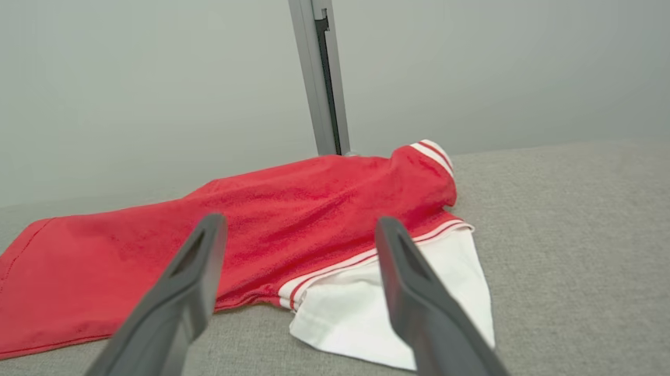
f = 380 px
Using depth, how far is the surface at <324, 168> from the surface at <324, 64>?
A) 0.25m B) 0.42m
B
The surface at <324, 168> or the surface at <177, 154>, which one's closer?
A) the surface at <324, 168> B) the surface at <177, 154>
A
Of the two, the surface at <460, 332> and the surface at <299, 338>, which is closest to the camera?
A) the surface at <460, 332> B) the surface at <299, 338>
A
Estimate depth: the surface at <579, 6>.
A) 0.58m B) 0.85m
A
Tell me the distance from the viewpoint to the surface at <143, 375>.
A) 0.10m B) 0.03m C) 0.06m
C
